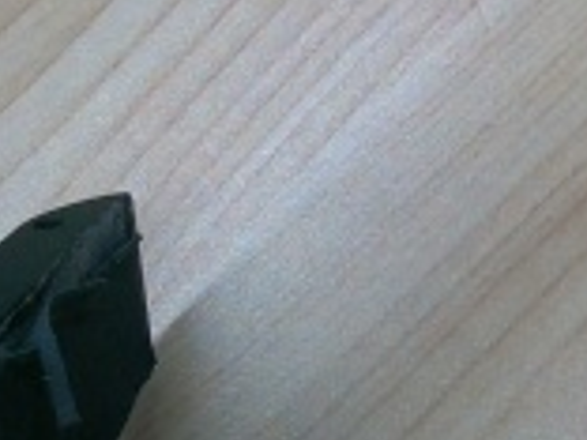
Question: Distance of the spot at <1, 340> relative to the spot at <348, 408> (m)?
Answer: ~0.043 meters

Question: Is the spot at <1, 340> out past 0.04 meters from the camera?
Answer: Yep.

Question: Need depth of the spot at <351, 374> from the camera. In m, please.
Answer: About 0.100 meters.

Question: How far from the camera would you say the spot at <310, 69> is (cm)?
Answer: I'd say 12.2 centimeters.

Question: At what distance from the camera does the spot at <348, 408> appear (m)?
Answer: Close to 0.098 meters.

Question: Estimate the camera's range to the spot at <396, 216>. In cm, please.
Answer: Maybe 11.0 centimeters.

